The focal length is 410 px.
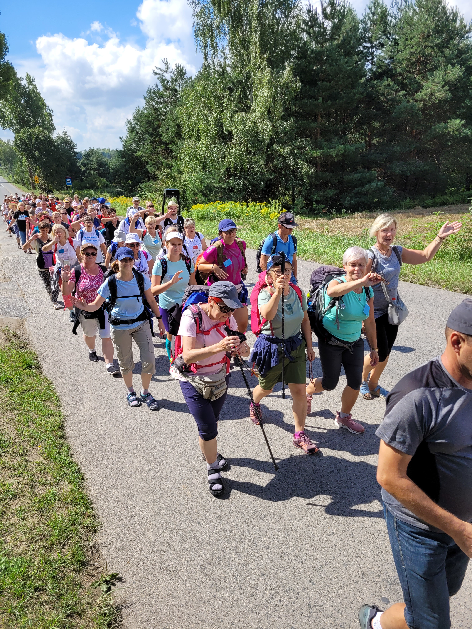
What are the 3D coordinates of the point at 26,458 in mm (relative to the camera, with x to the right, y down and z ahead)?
(-2028, 1395, 3938)

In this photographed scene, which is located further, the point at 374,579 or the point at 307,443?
the point at 307,443

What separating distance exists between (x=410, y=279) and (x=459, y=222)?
524 centimetres

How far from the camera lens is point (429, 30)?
88.4 ft

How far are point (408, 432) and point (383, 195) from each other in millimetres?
29932

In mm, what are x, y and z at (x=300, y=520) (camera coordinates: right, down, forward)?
(502, 1615, 3188)

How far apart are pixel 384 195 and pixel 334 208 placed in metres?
3.66

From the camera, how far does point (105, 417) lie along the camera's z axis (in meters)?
4.84

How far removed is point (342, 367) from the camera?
6.36m

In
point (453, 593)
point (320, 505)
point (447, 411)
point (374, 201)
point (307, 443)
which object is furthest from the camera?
point (374, 201)

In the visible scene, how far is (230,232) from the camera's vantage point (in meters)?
5.59

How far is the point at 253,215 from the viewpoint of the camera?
21.0 metres

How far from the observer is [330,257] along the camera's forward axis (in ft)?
40.1

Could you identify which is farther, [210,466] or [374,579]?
[210,466]

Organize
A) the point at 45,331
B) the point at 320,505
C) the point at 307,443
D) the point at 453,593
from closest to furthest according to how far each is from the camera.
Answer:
1. the point at 453,593
2. the point at 320,505
3. the point at 307,443
4. the point at 45,331

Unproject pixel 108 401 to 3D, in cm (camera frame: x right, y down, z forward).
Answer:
(-165, 112, 524)

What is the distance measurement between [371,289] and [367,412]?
1.51 metres

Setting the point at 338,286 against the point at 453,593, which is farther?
the point at 338,286

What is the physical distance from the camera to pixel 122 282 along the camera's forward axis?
495cm

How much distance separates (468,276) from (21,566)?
9032 millimetres

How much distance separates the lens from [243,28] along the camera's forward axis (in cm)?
2247

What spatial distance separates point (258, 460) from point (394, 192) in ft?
107

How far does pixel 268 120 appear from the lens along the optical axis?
23.1 meters
